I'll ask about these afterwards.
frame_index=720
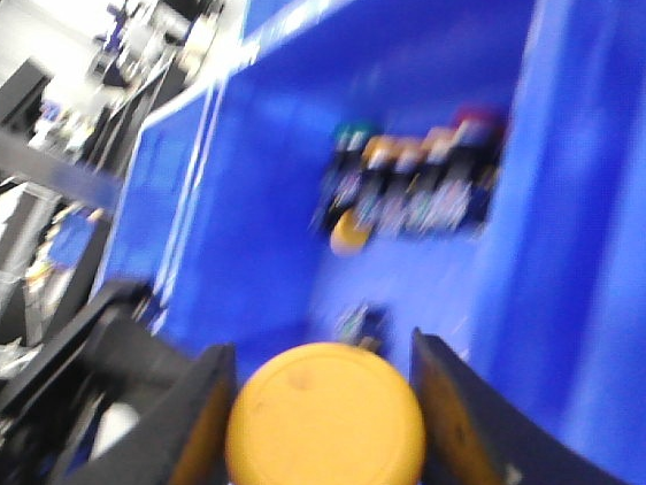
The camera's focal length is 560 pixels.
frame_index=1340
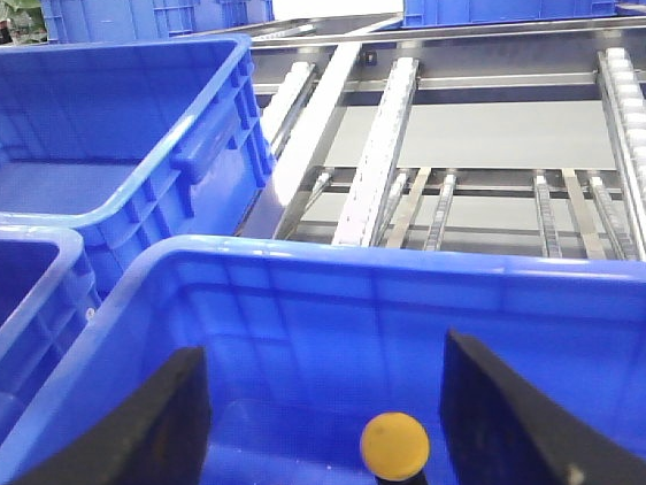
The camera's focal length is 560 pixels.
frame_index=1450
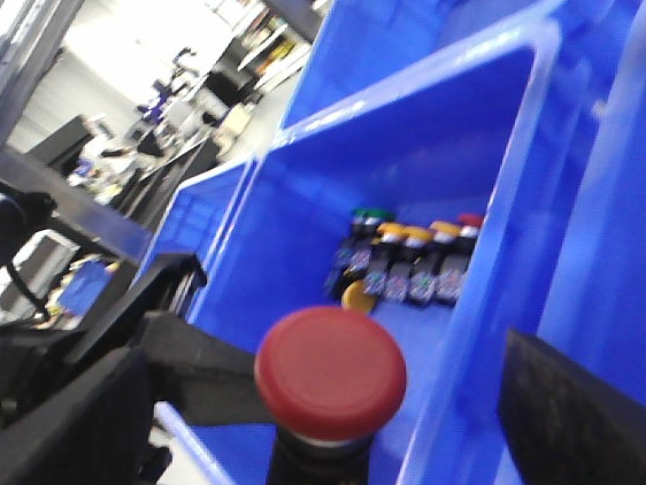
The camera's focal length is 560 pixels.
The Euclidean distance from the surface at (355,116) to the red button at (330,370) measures 362 millimeters.
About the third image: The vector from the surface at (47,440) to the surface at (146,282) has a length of 155 millimeters.
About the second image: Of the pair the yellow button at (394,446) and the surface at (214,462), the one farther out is the surface at (214,462).
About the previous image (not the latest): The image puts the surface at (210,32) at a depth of 1524 millimeters.
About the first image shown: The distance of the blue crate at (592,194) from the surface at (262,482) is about 173 millimeters.
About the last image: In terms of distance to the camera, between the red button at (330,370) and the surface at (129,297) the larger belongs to the surface at (129,297).
